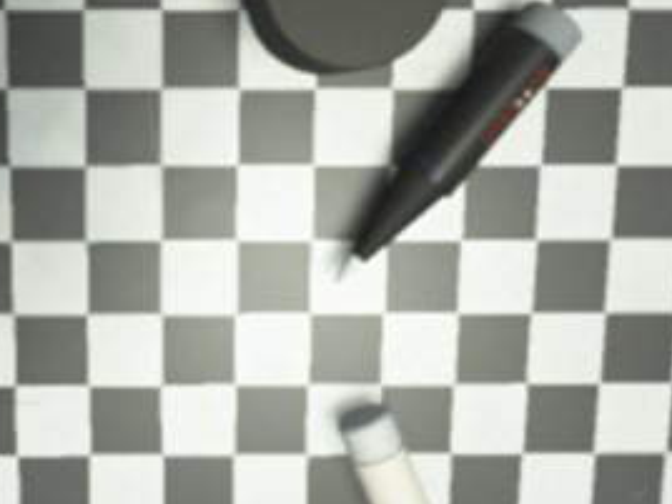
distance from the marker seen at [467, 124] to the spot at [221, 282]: 0.081m
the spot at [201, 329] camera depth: 0.253m
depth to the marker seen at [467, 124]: 0.241m
